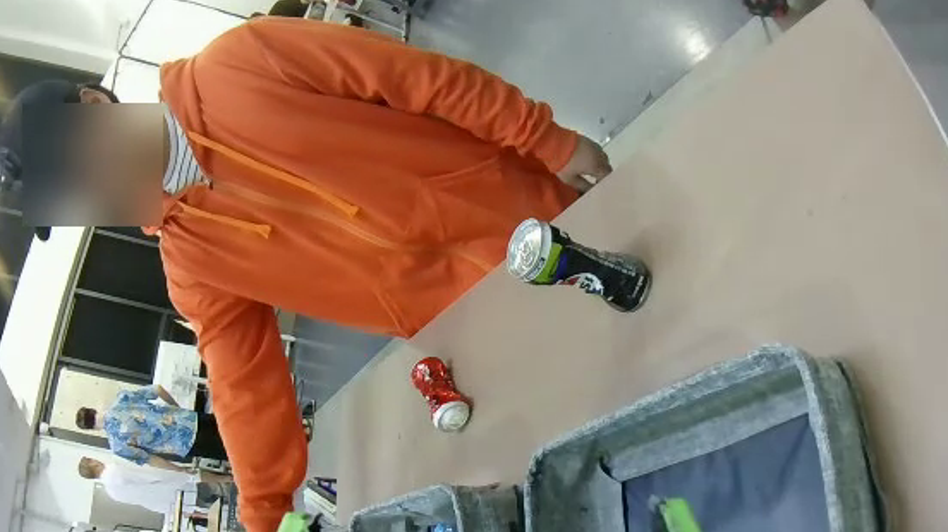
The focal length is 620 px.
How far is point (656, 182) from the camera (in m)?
0.586
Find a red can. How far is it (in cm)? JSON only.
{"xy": [438, 393], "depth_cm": 84.2}
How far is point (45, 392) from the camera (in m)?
4.978
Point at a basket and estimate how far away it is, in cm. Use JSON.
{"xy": [826, 433], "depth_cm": 30.2}
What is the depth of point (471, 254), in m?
0.939
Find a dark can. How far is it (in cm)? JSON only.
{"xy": [577, 268], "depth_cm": 54.1}
